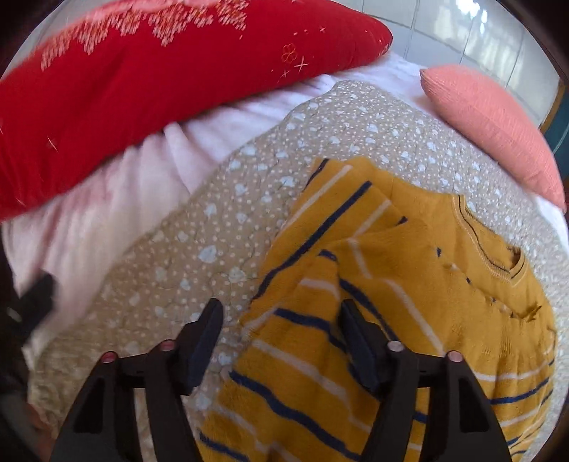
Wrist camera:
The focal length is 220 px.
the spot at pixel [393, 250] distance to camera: 12 centimeters
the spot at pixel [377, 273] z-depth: 12 centimeters
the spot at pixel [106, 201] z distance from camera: 18 centimeters
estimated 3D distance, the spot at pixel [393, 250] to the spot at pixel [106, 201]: 27 centimeters
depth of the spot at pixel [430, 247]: 13 centimeters
